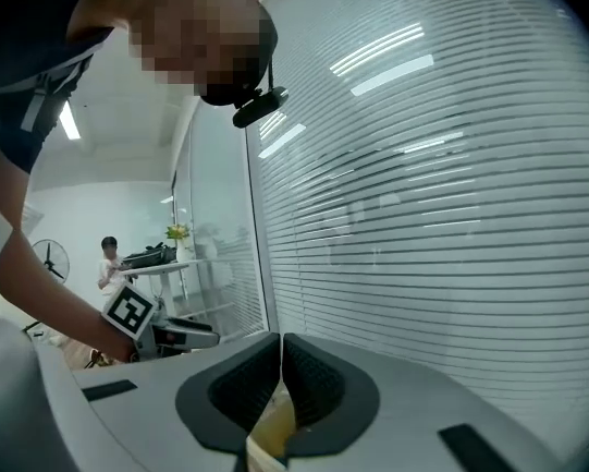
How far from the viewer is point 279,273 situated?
531 mm

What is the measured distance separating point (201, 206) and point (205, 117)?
2.153 feet

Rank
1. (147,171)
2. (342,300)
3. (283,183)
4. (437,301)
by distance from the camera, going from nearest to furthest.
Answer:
(437,301), (342,300), (283,183), (147,171)

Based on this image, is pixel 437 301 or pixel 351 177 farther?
pixel 351 177

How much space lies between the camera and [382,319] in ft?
0.999

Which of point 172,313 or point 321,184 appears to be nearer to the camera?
point 321,184

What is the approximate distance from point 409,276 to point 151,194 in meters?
3.812

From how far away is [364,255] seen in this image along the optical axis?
330 millimetres

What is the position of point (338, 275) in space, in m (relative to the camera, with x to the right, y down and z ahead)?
(0.104, 0.093, 0.378)

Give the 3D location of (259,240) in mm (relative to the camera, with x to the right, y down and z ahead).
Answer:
(-121, 15, 564)

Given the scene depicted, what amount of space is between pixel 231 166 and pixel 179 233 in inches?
29.11

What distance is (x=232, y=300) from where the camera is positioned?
2.599ft

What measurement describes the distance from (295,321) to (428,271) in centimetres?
40.9

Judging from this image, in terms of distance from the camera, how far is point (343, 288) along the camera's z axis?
370 mm

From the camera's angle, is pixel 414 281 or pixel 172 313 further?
pixel 172 313

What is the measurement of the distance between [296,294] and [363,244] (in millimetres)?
261

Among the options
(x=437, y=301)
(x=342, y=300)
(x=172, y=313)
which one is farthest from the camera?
(x=172, y=313)

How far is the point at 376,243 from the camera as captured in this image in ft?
1.017

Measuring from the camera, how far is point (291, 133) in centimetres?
43.8

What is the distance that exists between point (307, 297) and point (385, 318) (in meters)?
0.219

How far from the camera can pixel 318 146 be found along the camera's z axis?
38.2 cm

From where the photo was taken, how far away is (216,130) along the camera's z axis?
2.663 feet

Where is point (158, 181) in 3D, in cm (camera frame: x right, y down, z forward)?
(-264.7, -111.4, 261.0)
